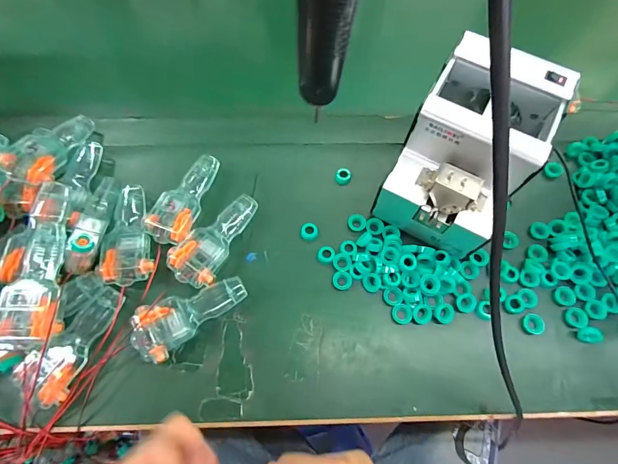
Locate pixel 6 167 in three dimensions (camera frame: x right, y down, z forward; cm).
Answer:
(-35.1, -7.5, 41.0)

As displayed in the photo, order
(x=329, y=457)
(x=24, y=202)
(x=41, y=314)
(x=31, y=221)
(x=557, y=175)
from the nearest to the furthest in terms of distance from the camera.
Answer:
(x=329, y=457)
(x=41, y=314)
(x=31, y=221)
(x=24, y=202)
(x=557, y=175)

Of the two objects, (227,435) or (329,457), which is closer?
(329,457)

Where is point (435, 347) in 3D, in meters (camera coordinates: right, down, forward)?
(0.141, 0.129, 0.395)

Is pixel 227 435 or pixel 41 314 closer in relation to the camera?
pixel 41 314

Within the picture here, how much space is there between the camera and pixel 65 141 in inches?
17.66

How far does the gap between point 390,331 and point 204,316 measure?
0.21 m

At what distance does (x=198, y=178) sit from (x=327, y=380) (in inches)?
11.43

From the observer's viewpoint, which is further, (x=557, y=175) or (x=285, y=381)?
(x=557, y=175)

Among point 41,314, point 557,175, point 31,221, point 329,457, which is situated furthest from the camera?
point 557,175

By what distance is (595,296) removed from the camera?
0.42 meters

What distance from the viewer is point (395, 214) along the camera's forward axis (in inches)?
17.49

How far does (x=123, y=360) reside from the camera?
379 mm

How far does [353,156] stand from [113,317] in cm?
35.7

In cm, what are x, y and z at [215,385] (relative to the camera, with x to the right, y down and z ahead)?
(-9.9, 16.3, 37.4)

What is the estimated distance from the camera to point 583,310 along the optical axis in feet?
1.35

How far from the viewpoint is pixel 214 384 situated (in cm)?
37.5

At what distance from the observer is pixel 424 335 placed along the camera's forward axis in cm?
39.9

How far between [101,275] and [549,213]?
0.56 m

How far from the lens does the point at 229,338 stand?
394 mm

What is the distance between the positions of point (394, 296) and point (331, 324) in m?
0.08

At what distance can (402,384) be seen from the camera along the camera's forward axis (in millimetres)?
379

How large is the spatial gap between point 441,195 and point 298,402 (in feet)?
0.86
